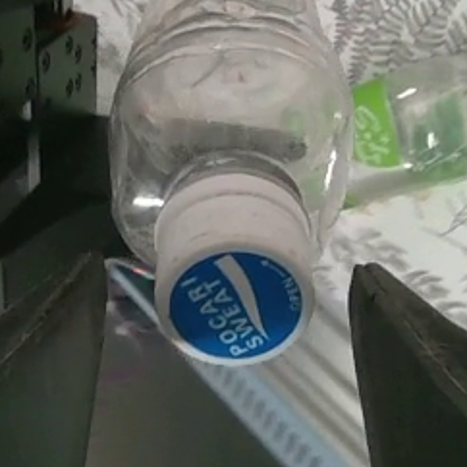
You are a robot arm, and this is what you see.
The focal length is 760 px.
[request] Does the white cap at (234, 276) have a width below 40 mm?
[reply] Yes.
[request] Using the white cap at (234, 276) as the anchor, which vertical direction in the image is the plain bottle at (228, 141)? Answer up or down.
[reply] up
